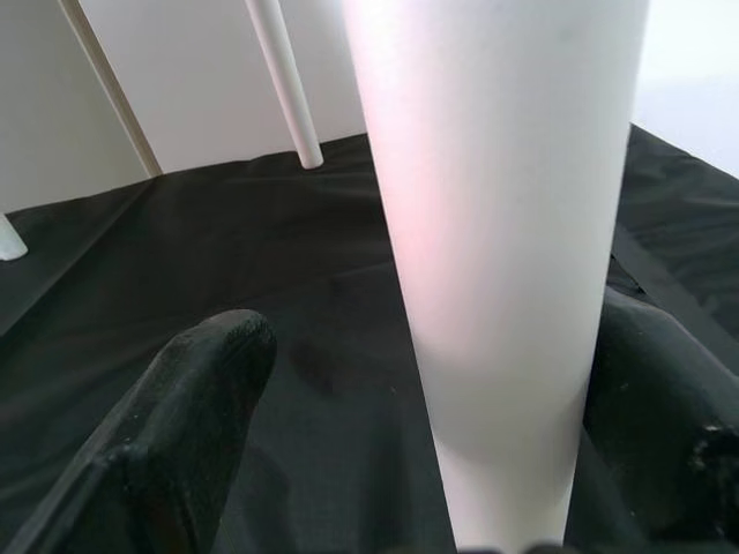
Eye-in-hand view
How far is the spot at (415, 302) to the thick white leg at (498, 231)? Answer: Roughly 1.9 centimetres
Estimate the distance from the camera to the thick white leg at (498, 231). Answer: Roughly 6.0 centimetres
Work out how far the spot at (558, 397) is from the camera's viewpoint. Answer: Roughly 7.5 centimetres
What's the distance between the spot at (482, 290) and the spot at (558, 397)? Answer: Roughly 2.5 centimetres
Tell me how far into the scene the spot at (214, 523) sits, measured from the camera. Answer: Roughly 7.2 centimetres
